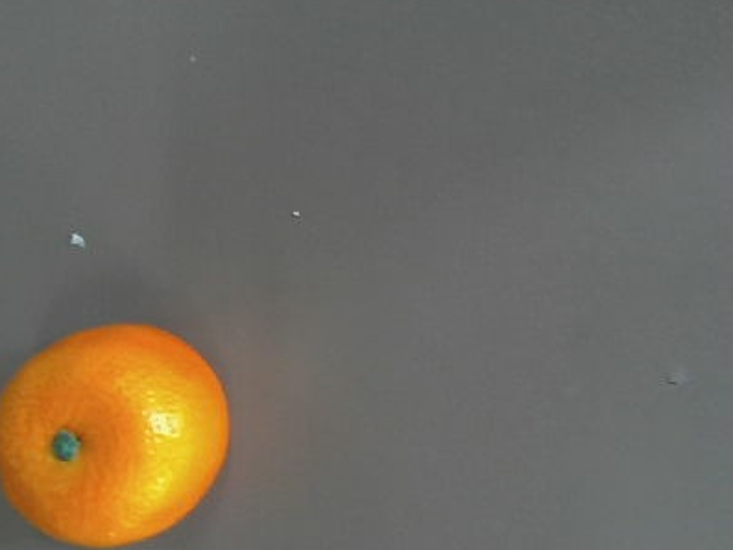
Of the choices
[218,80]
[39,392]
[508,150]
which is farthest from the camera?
[218,80]

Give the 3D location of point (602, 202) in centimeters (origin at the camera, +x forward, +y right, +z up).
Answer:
(28.8, 8.0, 2.5)

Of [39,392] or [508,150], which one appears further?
[508,150]

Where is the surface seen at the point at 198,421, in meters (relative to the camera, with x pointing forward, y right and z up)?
(0.277, -0.054, -0.047)

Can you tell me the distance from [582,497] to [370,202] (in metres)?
0.127

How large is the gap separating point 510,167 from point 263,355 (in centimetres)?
11.1

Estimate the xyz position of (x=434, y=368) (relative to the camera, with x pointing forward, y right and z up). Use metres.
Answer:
(0.298, 0.024, -0.033)

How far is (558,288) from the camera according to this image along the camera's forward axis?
290 mm

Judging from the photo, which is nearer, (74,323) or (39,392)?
(39,392)

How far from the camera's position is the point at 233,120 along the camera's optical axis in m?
0.317

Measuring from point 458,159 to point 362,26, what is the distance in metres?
0.059

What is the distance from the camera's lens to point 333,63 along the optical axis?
310mm

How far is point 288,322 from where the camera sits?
12.20 inches

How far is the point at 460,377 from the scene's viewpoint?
0.973 feet

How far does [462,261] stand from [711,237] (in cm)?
8.4

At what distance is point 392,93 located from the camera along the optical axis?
0.305 m

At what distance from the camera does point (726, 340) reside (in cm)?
27.9

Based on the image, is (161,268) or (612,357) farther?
(161,268)

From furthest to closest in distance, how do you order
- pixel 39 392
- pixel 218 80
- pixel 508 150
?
1. pixel 218 80
2. pixel 508 150
3. pixel 39 392

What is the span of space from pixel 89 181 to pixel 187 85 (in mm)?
52

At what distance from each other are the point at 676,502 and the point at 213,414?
159 mm

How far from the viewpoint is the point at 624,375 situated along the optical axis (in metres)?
0.285

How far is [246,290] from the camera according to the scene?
314 millimetres
